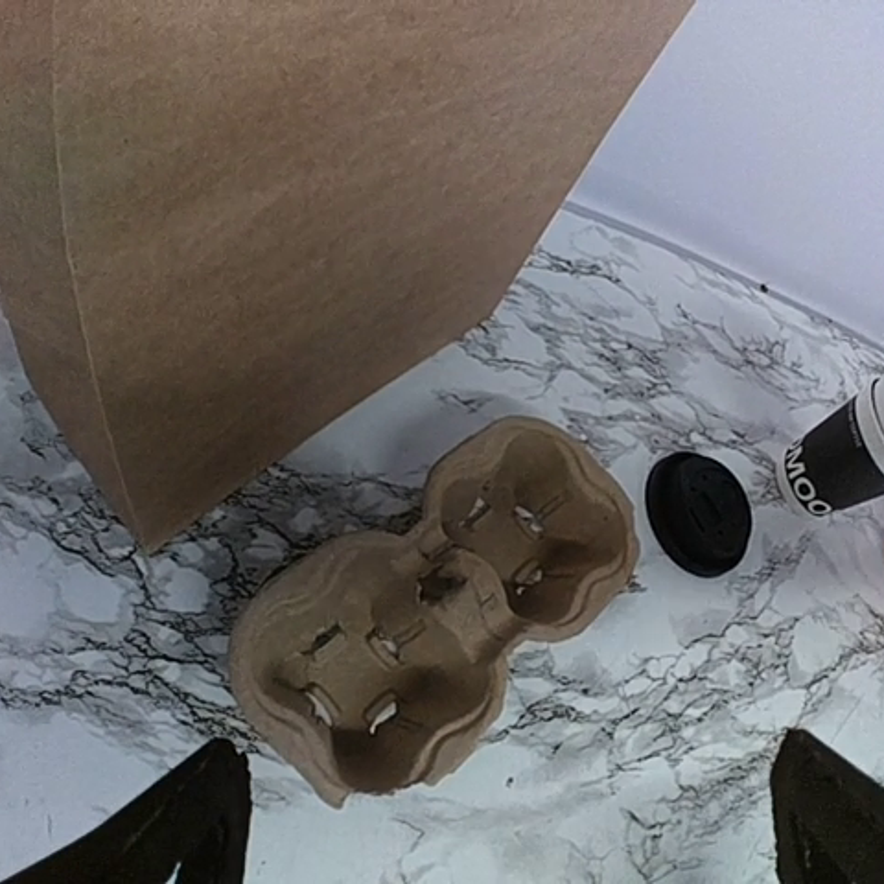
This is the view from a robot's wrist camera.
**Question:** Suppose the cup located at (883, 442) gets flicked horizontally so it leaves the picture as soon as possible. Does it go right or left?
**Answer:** right

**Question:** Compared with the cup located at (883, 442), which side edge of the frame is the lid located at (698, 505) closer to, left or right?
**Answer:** left

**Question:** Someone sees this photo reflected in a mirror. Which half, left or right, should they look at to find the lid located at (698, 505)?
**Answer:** left

